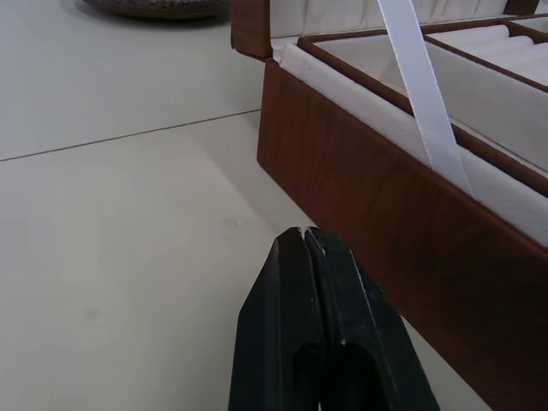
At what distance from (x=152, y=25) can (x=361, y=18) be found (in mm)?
213

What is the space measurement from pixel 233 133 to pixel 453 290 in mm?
136

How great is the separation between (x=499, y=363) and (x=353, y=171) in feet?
0.221

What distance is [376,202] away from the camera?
10.9 centimetres

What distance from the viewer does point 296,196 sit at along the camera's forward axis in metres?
0.149

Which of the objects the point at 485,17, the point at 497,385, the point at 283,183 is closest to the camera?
the point at 497,385

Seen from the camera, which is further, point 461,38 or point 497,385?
point 461,38

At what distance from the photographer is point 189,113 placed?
7.82 inches

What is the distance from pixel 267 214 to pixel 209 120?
0.081m

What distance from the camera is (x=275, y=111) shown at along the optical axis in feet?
0.470

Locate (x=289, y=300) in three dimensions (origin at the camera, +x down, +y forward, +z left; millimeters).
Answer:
(18, 62, -3)

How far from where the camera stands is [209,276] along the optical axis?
0.391ft

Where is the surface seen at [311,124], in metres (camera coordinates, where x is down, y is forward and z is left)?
(-0.029, 0.126, -0.014)

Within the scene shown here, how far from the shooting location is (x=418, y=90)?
87 millimetres

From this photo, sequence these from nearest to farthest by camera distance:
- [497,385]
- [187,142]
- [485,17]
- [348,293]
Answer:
[348,293] < [497,385] < [187,142] < [485,17]

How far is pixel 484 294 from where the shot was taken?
3.37 inches

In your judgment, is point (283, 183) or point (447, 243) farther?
point (283, 183)

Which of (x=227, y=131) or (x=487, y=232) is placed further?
(x=227, y=131)

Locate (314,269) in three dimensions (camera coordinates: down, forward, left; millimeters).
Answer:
(15, 75, -9)

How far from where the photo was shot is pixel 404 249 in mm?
104

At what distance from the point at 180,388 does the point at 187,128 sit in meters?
0.135

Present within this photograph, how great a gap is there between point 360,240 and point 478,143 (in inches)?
1.98

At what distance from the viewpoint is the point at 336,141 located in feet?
0.383
